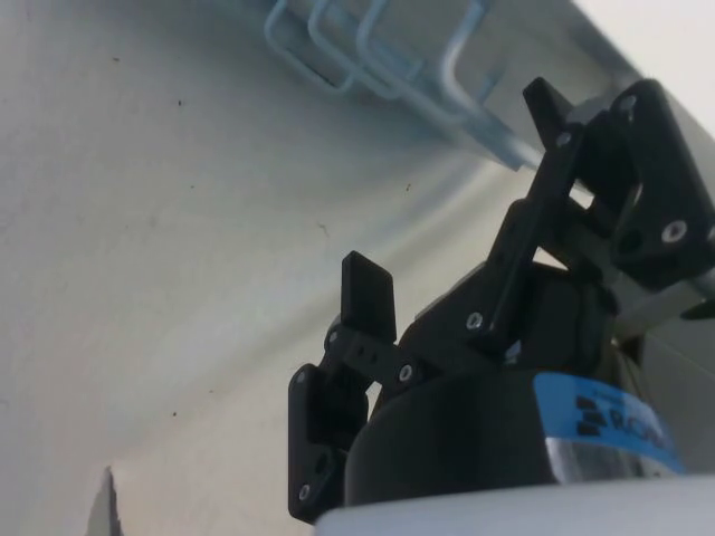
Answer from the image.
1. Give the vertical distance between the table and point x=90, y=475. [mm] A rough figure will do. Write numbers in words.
zero millimetres
